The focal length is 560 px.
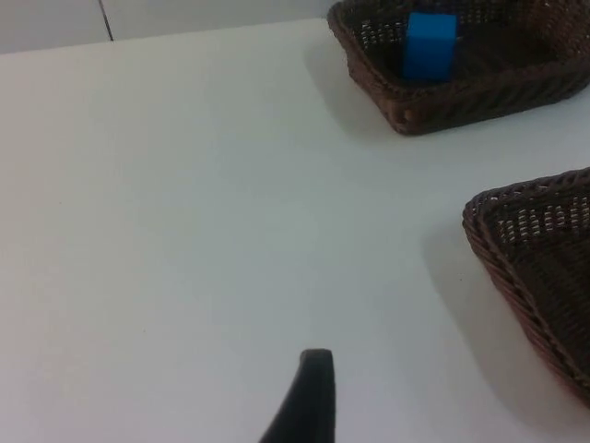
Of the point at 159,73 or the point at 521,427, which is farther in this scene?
the point at 159,73

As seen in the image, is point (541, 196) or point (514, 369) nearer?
point (514, 369)

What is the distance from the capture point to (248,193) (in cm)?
54.8

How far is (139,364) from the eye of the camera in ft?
1.42

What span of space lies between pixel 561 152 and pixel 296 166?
269mm

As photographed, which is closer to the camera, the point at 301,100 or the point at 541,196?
the point at 541,196

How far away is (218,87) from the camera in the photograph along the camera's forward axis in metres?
0.66

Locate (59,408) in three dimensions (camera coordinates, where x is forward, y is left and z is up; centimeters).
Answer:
(41.1, 17.2, -12.7)

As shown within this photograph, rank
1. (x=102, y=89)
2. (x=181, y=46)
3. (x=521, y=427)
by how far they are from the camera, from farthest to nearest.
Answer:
(x=181, y=46), (x=102, y=89), (x=521, y=427)

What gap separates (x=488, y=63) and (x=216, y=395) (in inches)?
18.87

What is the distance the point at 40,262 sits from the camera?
0.50 m

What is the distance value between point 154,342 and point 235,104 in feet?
1.00

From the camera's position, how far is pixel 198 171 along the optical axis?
569mm

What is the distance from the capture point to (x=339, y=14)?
2.034ft

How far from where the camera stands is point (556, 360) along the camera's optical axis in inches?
14.41

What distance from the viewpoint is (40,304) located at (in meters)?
0.47

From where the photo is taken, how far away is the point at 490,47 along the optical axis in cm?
67.3

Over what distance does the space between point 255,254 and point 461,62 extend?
13.65 inches

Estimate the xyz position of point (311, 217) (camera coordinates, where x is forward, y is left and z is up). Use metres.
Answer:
(0.526, -0.011, 0.013)

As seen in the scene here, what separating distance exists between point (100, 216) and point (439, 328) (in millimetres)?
321

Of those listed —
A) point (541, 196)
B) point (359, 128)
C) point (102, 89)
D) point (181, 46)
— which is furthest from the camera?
point (181, 46)

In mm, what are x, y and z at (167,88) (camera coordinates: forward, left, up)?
(660, 153, 167)

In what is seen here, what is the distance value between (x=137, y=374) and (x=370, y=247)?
21.9 centimetres
